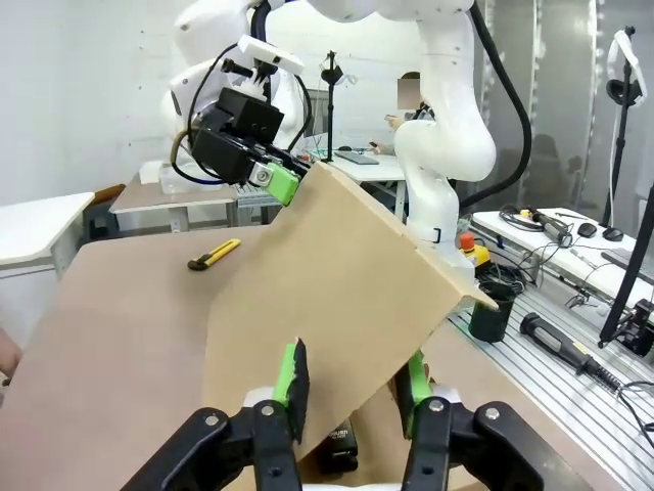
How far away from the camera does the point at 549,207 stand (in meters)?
2.663

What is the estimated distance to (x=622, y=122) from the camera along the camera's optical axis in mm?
1003

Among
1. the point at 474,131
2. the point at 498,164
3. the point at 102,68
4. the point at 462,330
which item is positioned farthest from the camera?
the point at 498,164

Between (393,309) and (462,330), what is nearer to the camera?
(393,309)

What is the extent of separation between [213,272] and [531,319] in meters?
0.645

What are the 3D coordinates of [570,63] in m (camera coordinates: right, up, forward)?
(1.820, 1.404, 2.095)

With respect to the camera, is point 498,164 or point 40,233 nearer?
point 40,233

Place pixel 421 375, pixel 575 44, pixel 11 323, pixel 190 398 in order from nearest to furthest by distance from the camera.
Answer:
1. pixel 421 375
2. pixel 190 398
3. pixel 11 323
4. pixel 575 44

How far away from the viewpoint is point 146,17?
7.299 feet

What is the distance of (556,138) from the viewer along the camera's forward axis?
7.961ft

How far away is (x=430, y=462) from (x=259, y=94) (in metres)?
0.375

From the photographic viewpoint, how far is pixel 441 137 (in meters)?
0.654

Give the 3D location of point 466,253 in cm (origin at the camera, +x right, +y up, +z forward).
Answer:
(36.0, -0.5, 91.7)

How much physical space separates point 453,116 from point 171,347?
0.597 m

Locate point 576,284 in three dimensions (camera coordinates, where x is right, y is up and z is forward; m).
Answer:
(0.655, -0.089, 0.819)

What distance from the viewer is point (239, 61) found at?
0.348 m

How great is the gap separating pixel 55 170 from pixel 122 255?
234.2cm

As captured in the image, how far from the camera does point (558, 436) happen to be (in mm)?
300

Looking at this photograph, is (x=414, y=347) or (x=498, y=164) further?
(x=498, y=164)

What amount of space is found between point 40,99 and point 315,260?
2.761m

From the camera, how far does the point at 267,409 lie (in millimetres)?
102

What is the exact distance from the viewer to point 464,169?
2.123 ft

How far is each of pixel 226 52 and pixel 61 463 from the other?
1.443 ft
